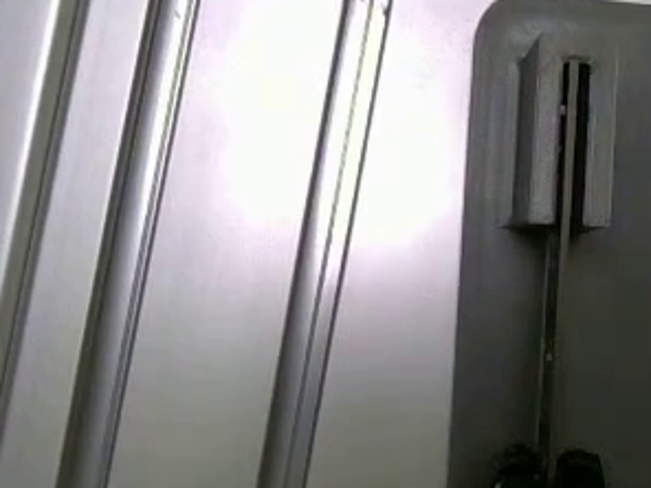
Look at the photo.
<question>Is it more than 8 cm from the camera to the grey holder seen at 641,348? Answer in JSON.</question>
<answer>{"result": true}</answer>
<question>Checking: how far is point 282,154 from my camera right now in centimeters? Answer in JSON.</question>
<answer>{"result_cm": 18.5}</answer>
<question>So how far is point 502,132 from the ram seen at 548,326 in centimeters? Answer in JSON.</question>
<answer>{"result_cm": 4.0}</answer>
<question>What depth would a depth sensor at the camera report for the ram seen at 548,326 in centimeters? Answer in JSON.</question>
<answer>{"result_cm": 16.8}</answer>
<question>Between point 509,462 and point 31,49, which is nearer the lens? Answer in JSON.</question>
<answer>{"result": "point 509,462"}</answer>
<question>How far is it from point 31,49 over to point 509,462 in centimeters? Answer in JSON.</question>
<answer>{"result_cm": 12.7}</answer>
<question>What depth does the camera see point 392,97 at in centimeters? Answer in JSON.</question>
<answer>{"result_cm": 18.5}</answer>
